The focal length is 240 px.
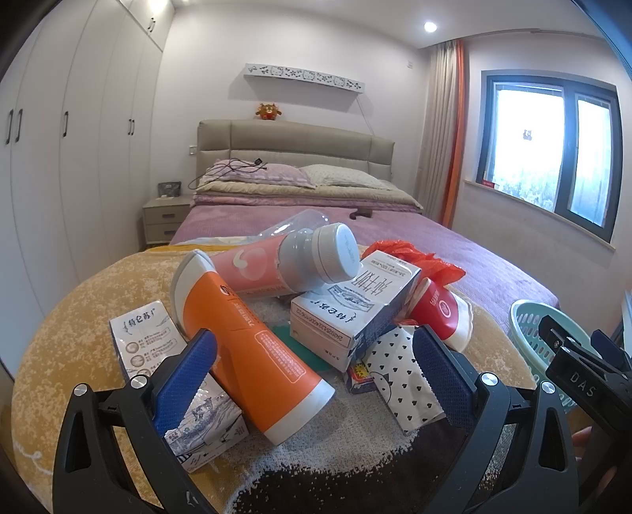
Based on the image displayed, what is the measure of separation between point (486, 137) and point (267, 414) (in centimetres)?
263.6

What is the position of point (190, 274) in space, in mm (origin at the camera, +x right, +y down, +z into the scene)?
(-78, 8, 136)

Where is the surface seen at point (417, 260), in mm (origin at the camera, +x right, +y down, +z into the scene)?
(116, -2, 263)

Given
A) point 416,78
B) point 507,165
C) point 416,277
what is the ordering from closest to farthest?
point 416,277 < point 507,165 < point 416,78

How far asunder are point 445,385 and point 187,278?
5.84 inches

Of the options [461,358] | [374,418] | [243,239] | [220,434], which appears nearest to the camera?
[461,358]

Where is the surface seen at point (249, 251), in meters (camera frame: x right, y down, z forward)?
(-0.050, -0.008, 0.177)

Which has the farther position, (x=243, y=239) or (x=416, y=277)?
(x=243, y=239)

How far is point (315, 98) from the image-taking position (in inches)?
75.28

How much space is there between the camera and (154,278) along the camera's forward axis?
0.24 meters

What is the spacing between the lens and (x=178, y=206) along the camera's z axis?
5.408 ft

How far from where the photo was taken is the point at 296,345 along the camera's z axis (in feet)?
0.57

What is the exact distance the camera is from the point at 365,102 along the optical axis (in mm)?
2058

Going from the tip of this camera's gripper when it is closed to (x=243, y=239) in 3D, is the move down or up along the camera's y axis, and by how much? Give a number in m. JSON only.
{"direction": "up", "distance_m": 0.074}

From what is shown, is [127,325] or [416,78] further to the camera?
[416,78]

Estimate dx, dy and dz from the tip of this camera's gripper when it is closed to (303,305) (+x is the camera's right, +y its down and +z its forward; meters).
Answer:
(-0.008, -0.006, 0.029)

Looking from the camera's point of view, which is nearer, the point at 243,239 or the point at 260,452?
the point at 260,452

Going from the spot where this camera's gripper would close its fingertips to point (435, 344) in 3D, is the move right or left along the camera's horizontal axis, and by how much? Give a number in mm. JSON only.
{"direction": "right", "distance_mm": 49}

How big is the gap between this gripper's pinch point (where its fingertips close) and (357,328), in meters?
0.03

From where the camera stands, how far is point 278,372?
113mm

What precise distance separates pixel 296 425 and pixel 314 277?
0.295 feet

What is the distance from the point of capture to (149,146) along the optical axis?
161.8 cm

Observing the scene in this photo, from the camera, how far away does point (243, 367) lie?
0.11 metres

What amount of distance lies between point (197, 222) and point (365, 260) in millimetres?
1027

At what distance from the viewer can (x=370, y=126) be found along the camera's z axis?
2.19 metres

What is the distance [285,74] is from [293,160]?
0.85 metres

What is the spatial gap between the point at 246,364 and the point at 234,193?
4.618 ft
